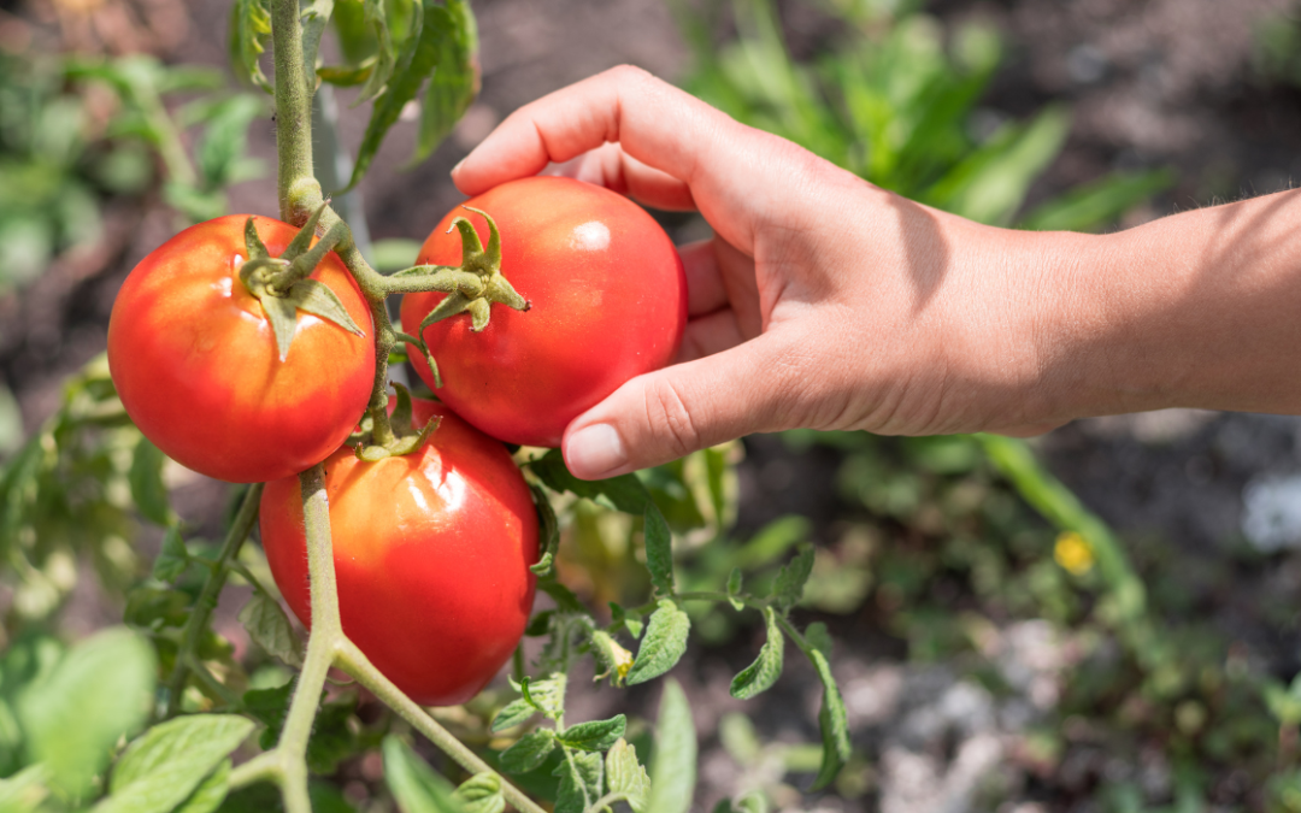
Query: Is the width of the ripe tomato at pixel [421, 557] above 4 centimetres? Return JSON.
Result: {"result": true}
